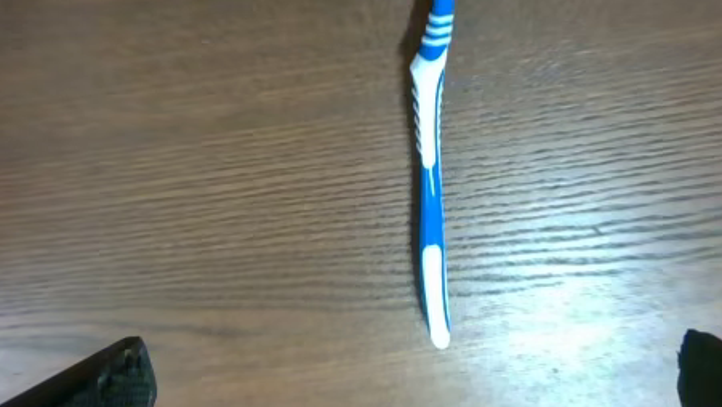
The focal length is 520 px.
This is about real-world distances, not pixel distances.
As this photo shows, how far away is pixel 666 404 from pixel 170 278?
0.771 feet

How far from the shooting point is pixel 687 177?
19.8 cm

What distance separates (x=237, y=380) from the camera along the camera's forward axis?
23.2 centimetres

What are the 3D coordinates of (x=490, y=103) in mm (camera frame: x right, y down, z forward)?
(48, -37, 185)

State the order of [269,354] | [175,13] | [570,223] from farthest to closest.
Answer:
1. [269,354]
2. [570,223]
3. [175,13]

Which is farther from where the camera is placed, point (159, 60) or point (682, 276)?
point (682, 276)

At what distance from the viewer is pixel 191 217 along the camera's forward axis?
7.95 inches

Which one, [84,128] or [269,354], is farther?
[269,354]

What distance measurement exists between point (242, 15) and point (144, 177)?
0.07 metres

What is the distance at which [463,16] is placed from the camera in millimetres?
173

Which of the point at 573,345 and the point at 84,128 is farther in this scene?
the point at 573,345

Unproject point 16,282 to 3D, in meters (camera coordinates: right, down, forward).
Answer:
(-0.132, 0.030, 0.211)

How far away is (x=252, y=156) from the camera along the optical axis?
19.2 cm

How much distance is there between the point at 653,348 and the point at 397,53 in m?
0.18

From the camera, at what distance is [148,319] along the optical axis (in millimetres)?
219

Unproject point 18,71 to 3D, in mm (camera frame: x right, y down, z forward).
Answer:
(-114, -44, 180)

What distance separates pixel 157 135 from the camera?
189mm

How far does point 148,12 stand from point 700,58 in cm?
19.6

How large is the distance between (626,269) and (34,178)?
0.768 feet

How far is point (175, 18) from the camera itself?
0.568 feet

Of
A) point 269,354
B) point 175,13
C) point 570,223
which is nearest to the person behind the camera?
point 175,13

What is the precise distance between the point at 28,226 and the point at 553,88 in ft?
0.66

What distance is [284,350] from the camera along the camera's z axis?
0.743 feet
